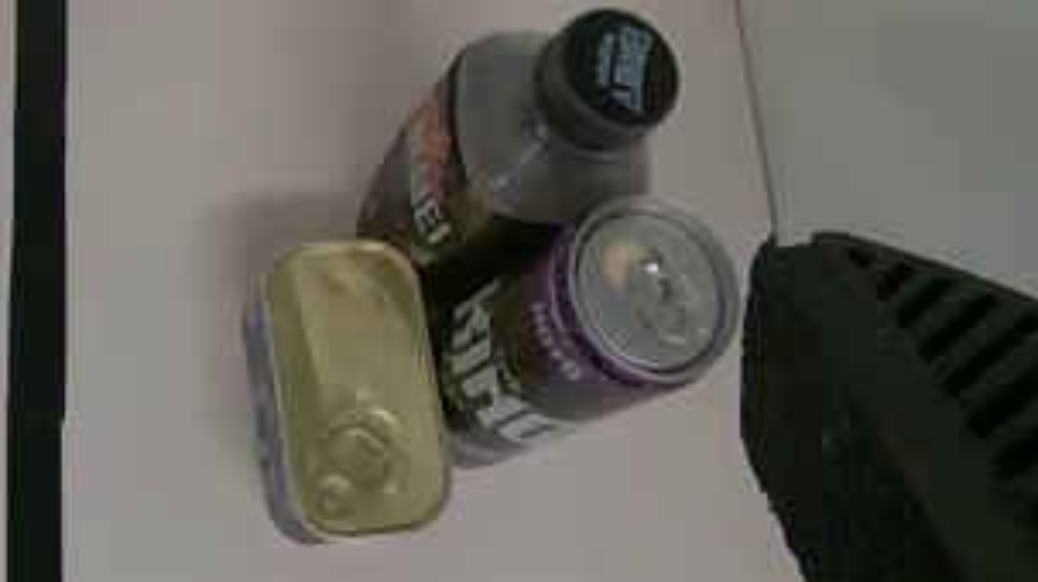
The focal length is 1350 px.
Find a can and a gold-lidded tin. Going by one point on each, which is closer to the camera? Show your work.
Can: at (625, 313), depth ≈ 37.8 cm
Gold-lidded tin: at (351, 422), depth ≈ 44.8 cm
Compare the depths: 37.8 < 44.8
Answer: can
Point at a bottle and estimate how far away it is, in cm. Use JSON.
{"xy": [532, 131], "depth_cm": 40.4}
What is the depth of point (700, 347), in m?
0.381
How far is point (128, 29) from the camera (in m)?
0.524
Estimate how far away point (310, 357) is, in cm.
45.0
